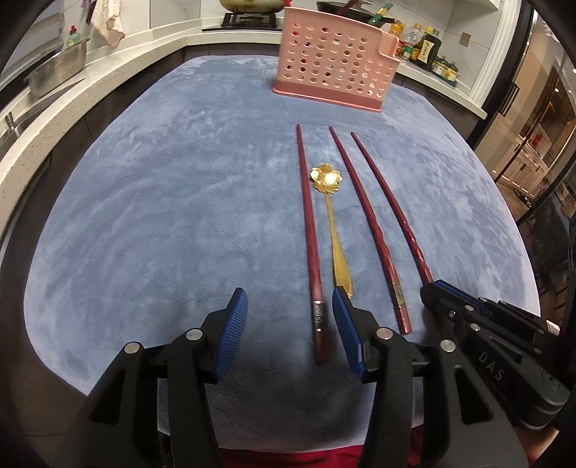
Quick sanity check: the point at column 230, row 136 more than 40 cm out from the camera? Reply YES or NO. NO.
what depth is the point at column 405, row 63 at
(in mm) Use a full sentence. Measured from the camera, the point at column 405, row 63 is 617 mm away.
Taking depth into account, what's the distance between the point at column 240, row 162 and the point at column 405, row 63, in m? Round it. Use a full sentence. In the real scene, the point at column 240, row 162 and the point at column 405, row 63 are separated by 0.93 m, point to point.
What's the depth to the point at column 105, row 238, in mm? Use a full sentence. The estimated depth of the point at column 105, row 238 from the camera is 137 mm.
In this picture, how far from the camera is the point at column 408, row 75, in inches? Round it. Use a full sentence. Measured from the camera, the point at column 408, row 75 is 23 in away.
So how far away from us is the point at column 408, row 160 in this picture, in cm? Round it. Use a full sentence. The point at column 408, row 160 lies at roughly 25 cm from the camera.
